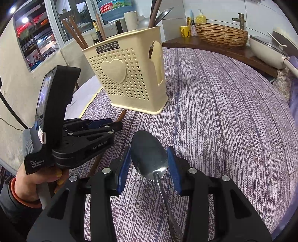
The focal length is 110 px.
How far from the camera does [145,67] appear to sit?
0.15 metres

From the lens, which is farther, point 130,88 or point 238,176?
point 130,88

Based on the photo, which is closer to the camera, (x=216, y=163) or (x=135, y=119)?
(x=216, y=163)

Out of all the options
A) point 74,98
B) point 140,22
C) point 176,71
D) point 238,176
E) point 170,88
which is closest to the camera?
point 238,176

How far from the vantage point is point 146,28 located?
0.15m

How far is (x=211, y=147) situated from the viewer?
15.4 centimetres

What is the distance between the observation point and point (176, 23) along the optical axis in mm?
685

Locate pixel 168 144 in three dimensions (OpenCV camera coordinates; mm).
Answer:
(31, 38, 175)

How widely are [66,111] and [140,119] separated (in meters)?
0.29

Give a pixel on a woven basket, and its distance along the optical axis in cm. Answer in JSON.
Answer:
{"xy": [221, 34], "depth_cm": 39.8}

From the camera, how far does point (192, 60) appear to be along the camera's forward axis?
0.37 m

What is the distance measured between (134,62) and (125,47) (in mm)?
26

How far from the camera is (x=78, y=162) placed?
9.1 centimetres

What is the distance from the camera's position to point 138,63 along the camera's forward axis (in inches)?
5.69

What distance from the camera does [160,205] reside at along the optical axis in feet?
0.39

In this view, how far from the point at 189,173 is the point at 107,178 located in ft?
0.19

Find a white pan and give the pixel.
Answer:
[268, 50]

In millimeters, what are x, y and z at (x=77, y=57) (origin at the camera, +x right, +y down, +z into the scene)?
(-597, -519, 705)

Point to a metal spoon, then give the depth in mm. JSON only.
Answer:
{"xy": [149, 158], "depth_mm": 118}

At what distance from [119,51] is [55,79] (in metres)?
0.10
